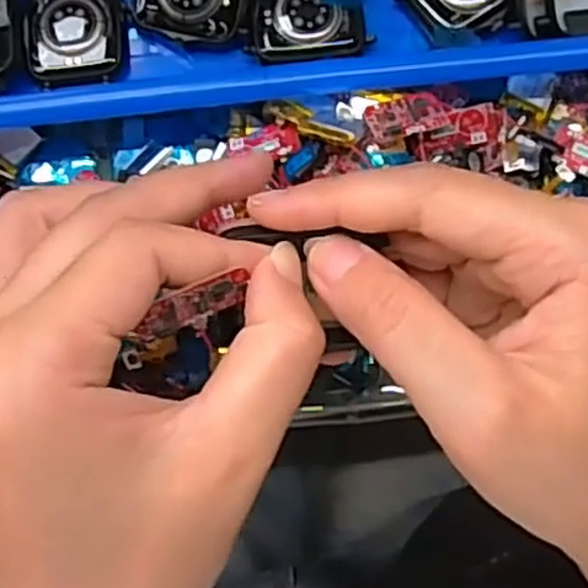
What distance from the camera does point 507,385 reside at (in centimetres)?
17.9

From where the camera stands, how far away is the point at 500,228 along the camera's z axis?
18.3cm

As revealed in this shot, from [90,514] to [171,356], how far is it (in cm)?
4.4

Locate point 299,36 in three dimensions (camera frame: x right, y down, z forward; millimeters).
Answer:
(2, -95, 280)

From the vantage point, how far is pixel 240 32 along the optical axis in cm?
28.2

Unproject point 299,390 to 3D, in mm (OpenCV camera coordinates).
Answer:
(1, 20, 185)

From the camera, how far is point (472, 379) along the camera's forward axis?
0.581ft

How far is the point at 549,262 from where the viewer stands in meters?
0.182

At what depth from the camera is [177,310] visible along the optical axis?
0.616ft

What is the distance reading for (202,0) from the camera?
0.902ft

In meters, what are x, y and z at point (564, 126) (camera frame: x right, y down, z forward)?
(0.098, -0.062, 0.288)

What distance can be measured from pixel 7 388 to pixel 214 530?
5.6 centimetres

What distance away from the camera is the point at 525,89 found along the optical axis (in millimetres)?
290

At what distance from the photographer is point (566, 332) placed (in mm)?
184
